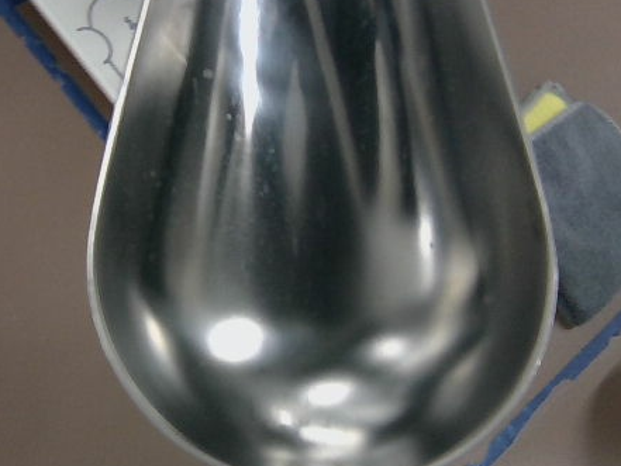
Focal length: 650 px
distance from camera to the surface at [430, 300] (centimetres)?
15.2cm
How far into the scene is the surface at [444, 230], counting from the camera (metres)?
0.157m
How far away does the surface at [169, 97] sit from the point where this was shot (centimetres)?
15.3cm
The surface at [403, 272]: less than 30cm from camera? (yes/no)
yes
